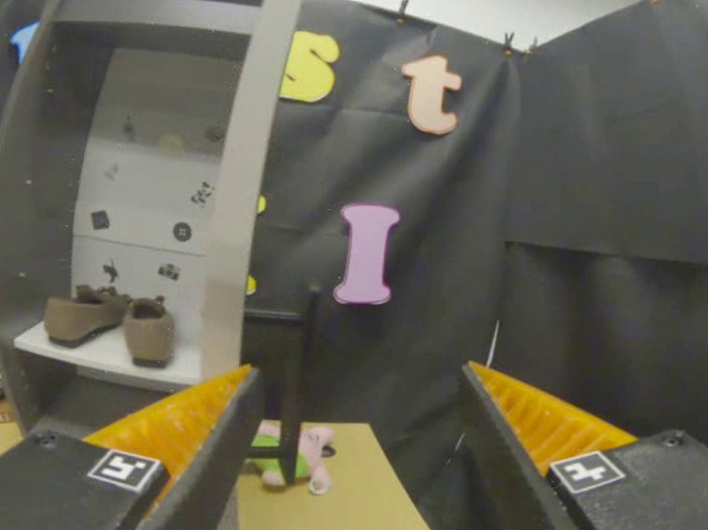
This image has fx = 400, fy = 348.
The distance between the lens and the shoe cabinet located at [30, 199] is 47.0 cm.
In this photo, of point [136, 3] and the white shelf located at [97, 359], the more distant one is the white shelf located at [97, 359].
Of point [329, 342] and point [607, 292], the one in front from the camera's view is point [607, 292].
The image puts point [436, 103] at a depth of 99.2 cm.
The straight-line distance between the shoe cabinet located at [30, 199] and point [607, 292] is 107.1 cm.
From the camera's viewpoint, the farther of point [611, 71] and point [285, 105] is point [285, 105].
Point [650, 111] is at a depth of 59.1 cm.
